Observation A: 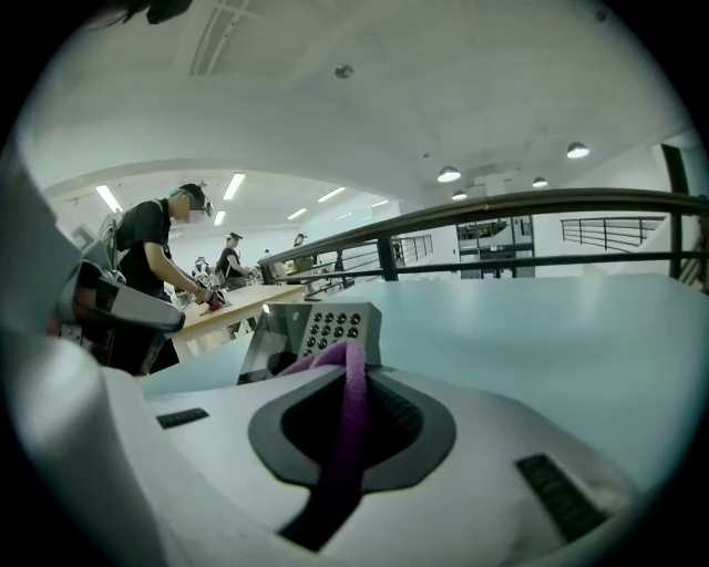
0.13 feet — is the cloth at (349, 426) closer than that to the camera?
No
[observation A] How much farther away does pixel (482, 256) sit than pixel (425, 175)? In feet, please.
4.7 feet
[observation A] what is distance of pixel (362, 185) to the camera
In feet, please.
9.9 feet
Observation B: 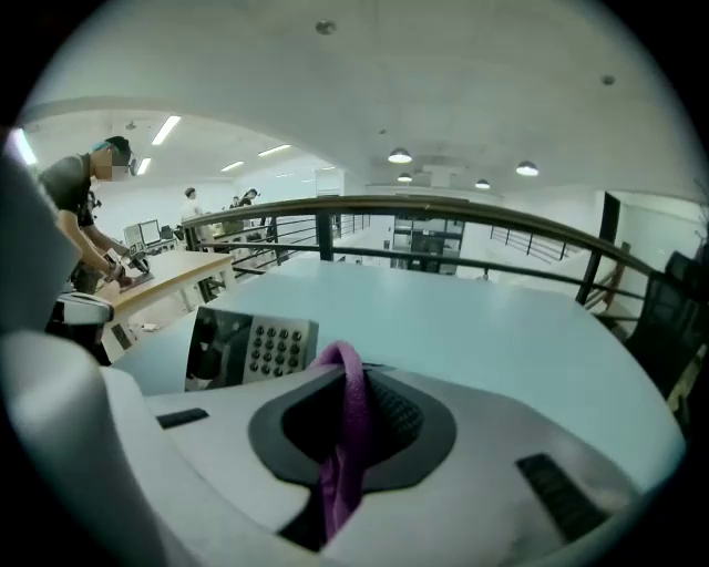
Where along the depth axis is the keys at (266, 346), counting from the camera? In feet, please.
0.5 feet
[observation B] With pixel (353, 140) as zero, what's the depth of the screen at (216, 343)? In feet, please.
-10.4 feet
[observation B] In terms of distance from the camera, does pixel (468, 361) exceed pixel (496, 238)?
No
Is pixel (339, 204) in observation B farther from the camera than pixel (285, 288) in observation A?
No
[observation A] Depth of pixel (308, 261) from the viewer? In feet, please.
8.0 feet
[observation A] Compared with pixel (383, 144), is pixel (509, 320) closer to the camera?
Yes
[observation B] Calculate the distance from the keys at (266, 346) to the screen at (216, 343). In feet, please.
0.2 feet
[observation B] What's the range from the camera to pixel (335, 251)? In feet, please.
2.6 feet
